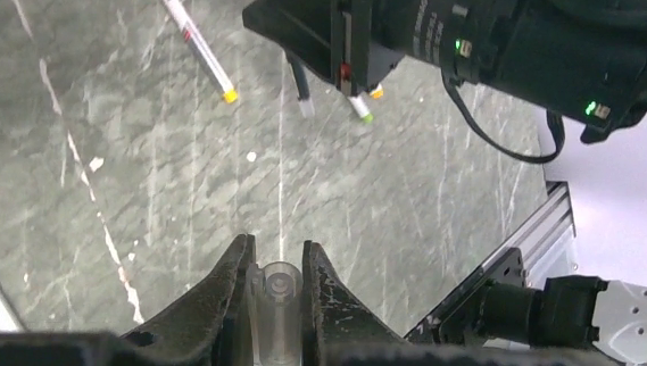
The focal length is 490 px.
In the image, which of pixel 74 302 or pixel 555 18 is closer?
pixel 555 18

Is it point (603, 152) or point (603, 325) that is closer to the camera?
point (603, 325)

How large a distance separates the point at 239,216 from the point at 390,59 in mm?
164

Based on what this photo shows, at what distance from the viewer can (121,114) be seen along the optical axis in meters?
0.29

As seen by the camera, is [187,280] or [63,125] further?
[187,280]

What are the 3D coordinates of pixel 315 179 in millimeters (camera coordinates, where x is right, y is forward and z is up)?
(-7, 406, 3)

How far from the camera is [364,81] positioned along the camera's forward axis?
9.48 inches

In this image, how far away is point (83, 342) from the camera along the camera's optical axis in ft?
0.11

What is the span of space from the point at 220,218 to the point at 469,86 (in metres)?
0.36

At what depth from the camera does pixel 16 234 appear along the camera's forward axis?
0.25 metres

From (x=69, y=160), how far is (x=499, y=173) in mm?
508

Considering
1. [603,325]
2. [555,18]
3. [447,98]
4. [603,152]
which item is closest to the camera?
[555,18]

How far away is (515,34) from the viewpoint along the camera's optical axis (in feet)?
0.64

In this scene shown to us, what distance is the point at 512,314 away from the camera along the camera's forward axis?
538 millimetres

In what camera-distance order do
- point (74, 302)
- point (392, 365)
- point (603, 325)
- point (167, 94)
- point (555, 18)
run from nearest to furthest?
point (392, 365)
point (555, 18)
point (74, 302)
point (167, 94)
point (603, 325)

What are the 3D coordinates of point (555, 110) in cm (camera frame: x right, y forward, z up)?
(9.5, 20.4, 3.0)

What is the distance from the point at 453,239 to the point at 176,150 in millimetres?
343

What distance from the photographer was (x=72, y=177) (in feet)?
0.90

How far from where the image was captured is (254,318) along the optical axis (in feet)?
0.37

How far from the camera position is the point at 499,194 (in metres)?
0.62

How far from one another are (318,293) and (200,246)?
0.816ft

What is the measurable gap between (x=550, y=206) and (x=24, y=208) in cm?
68.2

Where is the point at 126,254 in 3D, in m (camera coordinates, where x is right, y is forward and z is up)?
(-0.121, 0.295, -0.043)
